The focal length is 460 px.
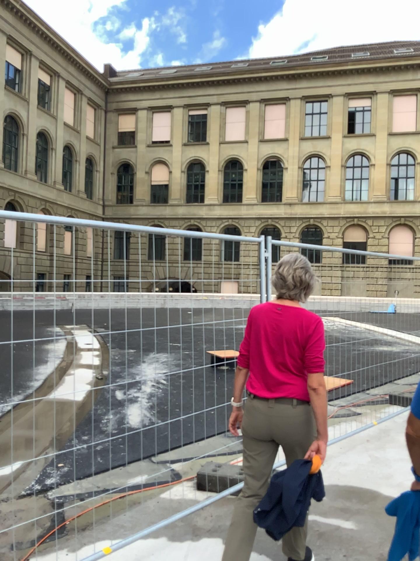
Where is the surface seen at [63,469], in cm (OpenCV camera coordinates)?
(-122, 157, 382)

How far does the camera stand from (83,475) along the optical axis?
3.86 m

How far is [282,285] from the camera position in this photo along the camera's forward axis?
2.38 m

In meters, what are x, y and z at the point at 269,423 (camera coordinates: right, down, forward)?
(0.29, 0.72, 2.33)

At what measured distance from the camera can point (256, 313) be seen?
2445mm

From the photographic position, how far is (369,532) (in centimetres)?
300

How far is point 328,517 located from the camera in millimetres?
3242

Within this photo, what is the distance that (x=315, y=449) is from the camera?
88.8 inches

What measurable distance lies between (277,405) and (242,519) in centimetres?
59

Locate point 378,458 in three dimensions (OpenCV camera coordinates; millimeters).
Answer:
(1517, 1619, 4188)

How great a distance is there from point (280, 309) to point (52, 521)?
2.17 metres

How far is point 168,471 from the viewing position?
12.9 feet

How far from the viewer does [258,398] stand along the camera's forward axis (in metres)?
2.38

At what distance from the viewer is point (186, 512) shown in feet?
10.6
